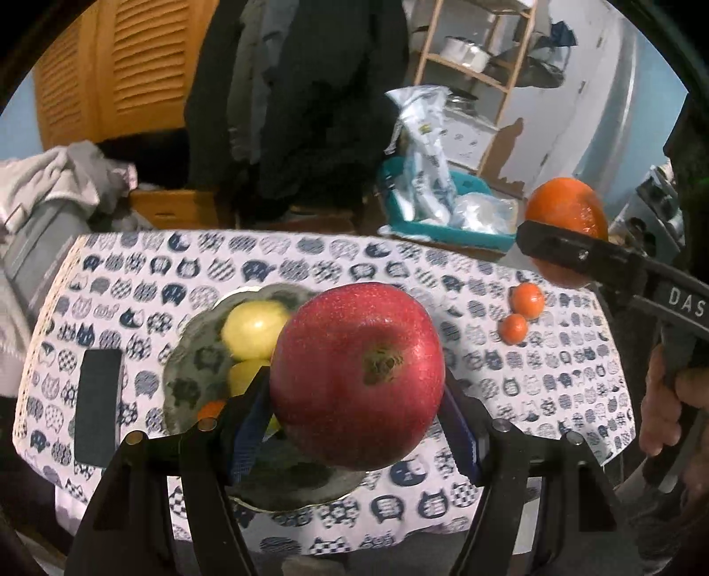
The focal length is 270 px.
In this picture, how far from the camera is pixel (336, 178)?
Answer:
62.4 cm
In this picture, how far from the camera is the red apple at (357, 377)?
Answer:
7.4 cm
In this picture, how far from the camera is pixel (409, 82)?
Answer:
55.8 cm
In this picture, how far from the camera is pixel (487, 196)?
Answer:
57.0 cm
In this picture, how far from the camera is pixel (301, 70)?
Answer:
34.2 cm
